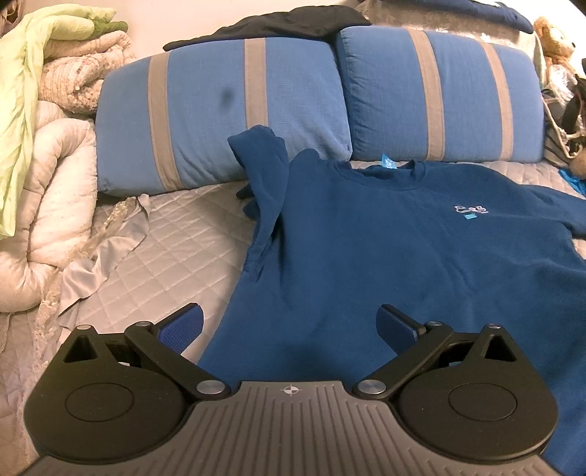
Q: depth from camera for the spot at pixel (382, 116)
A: 19.2 inches
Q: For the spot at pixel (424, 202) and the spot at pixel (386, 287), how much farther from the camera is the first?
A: 5.4 inches
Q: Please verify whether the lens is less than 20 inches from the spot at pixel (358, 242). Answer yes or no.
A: Yes
